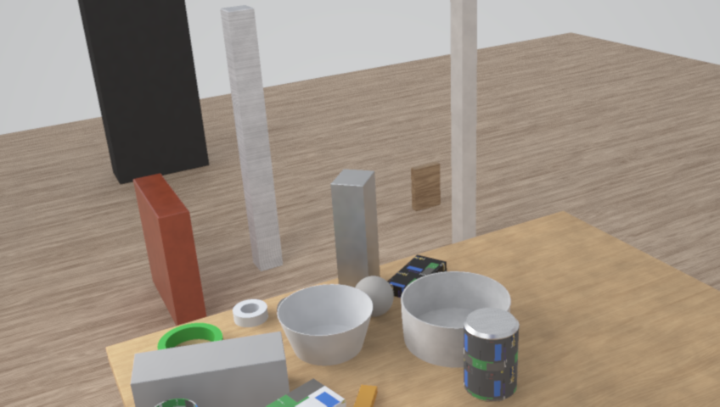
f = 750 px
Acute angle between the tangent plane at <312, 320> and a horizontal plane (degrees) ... 73
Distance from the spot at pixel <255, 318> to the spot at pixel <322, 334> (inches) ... 5
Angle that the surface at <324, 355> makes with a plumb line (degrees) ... 17
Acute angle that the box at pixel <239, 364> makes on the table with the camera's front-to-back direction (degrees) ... 81
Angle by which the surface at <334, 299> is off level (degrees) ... 74
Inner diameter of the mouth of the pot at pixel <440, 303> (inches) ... 6
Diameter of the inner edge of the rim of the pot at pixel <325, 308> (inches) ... 6
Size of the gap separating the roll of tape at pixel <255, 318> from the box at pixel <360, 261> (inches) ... 5
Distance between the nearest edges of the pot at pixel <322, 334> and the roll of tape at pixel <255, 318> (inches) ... 3
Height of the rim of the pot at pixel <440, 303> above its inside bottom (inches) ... 3
